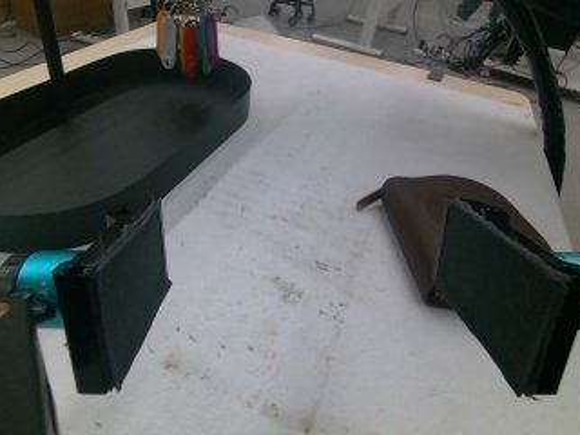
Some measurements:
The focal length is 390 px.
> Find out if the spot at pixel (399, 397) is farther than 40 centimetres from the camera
no
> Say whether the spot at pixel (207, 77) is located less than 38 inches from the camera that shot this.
yes
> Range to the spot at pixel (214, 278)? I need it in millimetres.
229 millimetres
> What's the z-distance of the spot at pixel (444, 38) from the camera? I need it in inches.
112.7 inches
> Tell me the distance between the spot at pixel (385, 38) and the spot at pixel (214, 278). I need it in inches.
123.4 inches
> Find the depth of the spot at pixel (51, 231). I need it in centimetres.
21.8 centimetres
